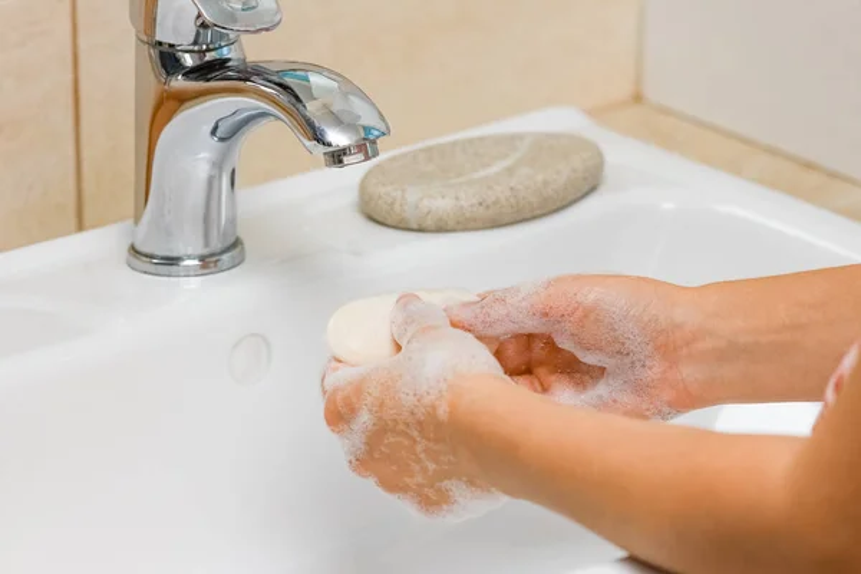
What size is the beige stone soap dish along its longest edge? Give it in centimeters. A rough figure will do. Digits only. 13
